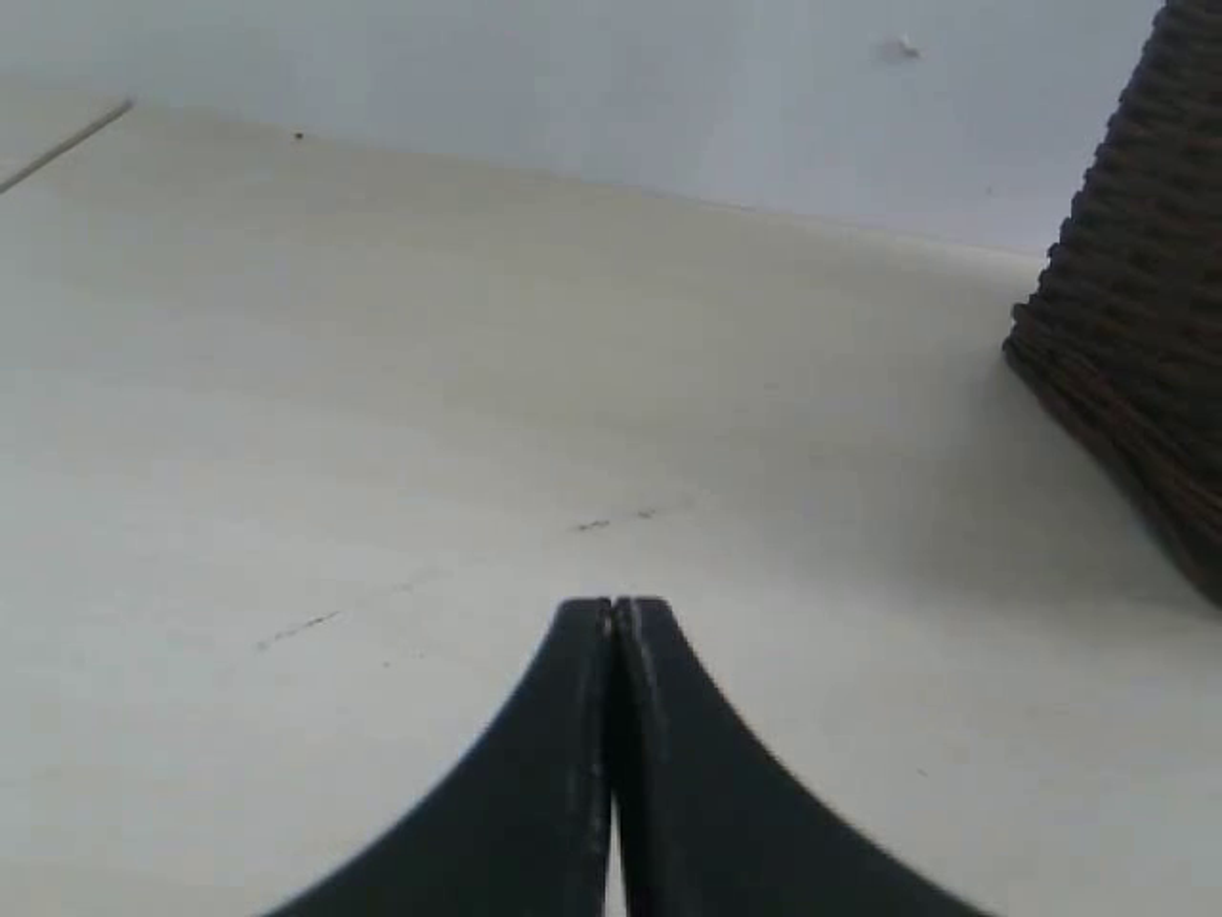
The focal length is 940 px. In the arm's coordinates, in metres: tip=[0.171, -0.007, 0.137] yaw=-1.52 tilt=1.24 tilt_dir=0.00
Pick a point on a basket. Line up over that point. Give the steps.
Basket: pixel (1114, 342)
Spot straight below the gripper: below the image
Gap right in the image ≈ 0.273 m
Gap up in the image ≈ 0.315 m
Image right, in the arm's axes = (cos(yaw), sin(yaw)) = (cos(-1.52), sin(-1.52)) = (0.051, -0.999)
Image up, in the arm's axes = (-sin(yaw), cos(yaw)) = (0.999, 0.051)
Move = gap right × image right + gap up × image up = 0.273 × (0.051, -0.999) + 0.315 × (0.999, 0.051) = (0.329, -0.257) m
New position = tip + move = (0.171, -0.007) + (0.329, -0.257) = (0.500, -0.264) m
Length of the move = √(0.329² + (-0.257)²) = 0.417 m
Lined up already (within 0.02 m)? 0.417 ≥ 0.02, so no
